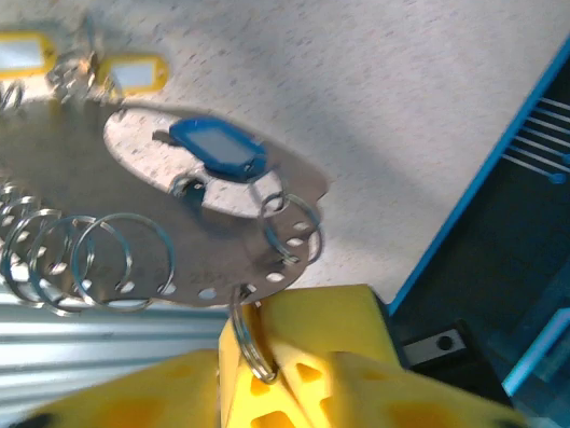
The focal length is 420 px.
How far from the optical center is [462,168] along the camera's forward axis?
0.649 metres

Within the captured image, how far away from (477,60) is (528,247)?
337 mm

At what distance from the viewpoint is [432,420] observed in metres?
0.071

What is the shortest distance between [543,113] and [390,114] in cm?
42.1

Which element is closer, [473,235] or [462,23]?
[462,23]

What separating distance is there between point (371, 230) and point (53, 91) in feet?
1.366

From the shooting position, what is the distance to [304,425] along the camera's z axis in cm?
10.3

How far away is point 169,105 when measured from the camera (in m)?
0.281

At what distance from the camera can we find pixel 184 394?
69mm

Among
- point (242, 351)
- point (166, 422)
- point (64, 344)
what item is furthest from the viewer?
point (64, 344)

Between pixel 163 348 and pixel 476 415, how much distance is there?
38.3 centimetres

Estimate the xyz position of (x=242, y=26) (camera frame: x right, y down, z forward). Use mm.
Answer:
(-29, -129, 289)

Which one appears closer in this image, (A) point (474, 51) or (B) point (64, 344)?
(B) point (64, 344)

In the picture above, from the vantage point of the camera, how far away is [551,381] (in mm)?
626

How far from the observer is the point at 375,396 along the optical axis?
0.071 metres

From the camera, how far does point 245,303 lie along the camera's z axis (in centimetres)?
10.1

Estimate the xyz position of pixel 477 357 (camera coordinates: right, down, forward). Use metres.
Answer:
(0.070, 0.052, 0.154)
